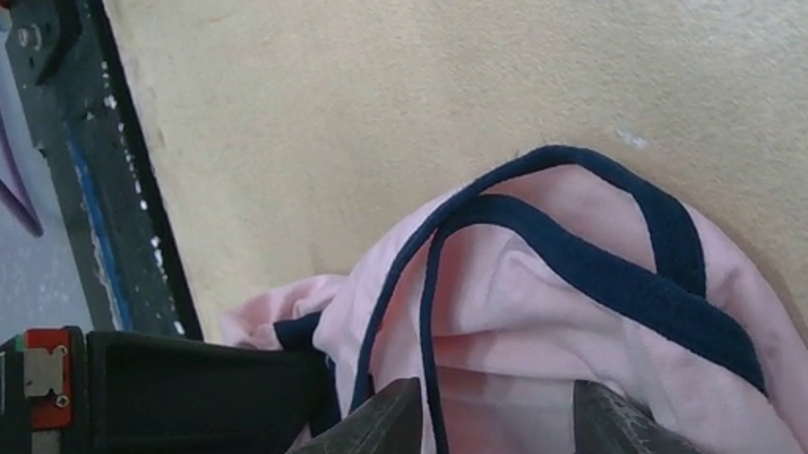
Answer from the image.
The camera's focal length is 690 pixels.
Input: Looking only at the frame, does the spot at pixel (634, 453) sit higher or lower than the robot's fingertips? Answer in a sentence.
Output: The spot at pixel (634, 453) is lower in the frame.
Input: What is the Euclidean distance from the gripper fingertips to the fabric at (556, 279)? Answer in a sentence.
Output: The distance separating the fabric at (556, 279) from the fingertips is 2.8 cm.
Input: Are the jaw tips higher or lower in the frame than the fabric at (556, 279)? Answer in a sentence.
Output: The jaw tips are lower in the frame.
